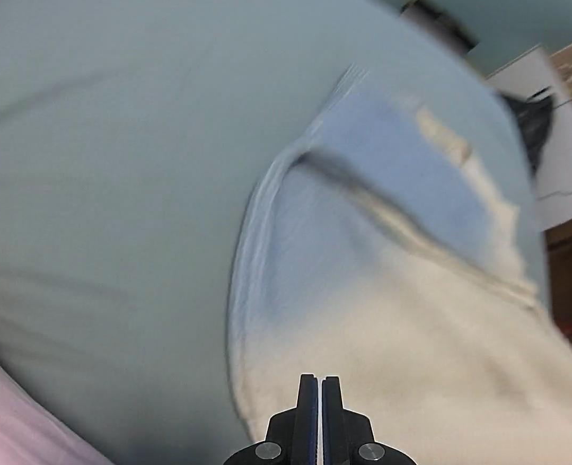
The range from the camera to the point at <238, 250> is 33 cm.
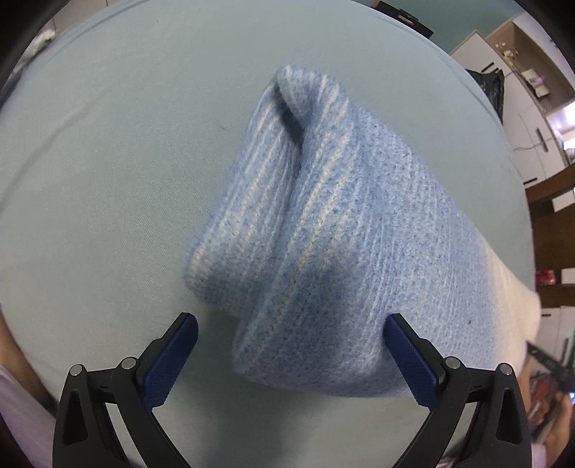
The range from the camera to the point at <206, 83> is 15 cm.
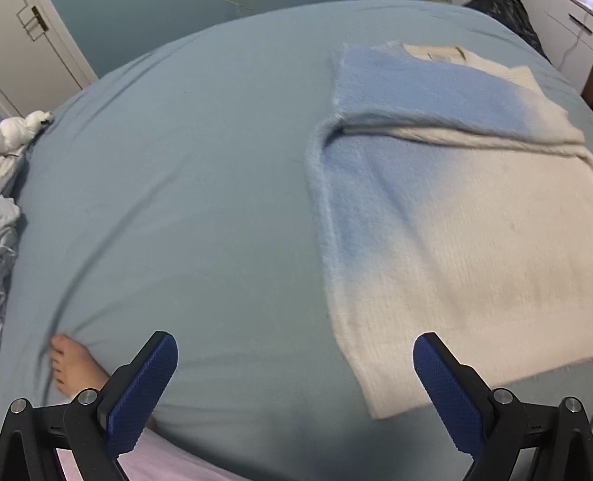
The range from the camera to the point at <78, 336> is 32 cm.
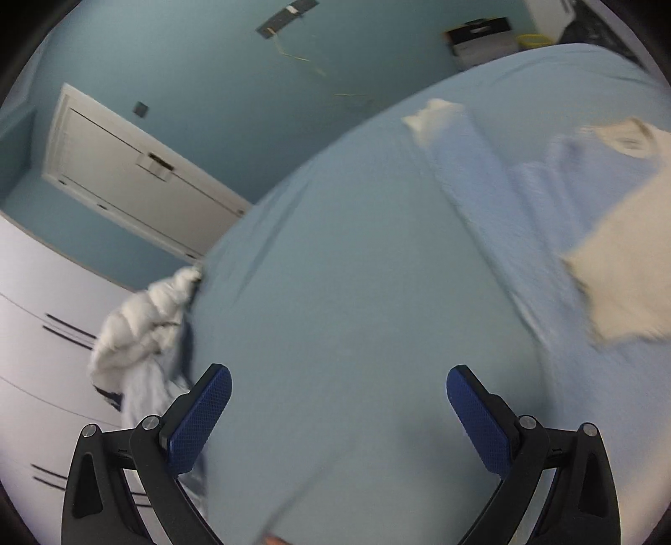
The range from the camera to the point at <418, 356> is 28 cm.
